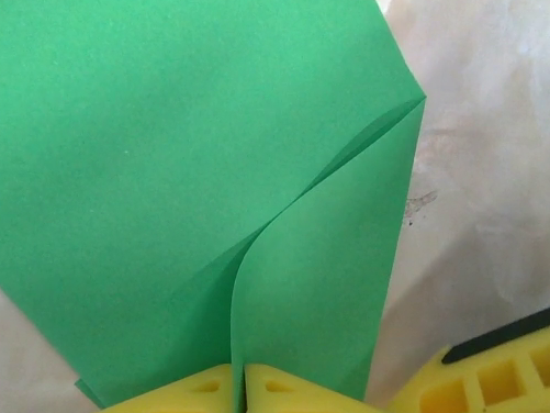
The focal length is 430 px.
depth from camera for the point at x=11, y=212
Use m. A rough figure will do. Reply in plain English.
The distance from the camera to the point at x=11, y=212 is 0.07 m.
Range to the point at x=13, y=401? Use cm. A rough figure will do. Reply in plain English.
The camera is separated from the point at x=13, y=401 by 7 cm.
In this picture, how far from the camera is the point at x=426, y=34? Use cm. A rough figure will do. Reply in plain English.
The z-distance from the camera to the point at x=426, y=34 is 11 cm.
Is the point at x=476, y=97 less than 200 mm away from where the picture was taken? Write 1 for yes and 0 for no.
1
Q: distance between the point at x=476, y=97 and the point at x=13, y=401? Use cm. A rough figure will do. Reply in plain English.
Going straight from the point at x=476, y=97 to the point at x=13, y=401 covers 12 cm.
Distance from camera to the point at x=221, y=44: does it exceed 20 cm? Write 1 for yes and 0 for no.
0
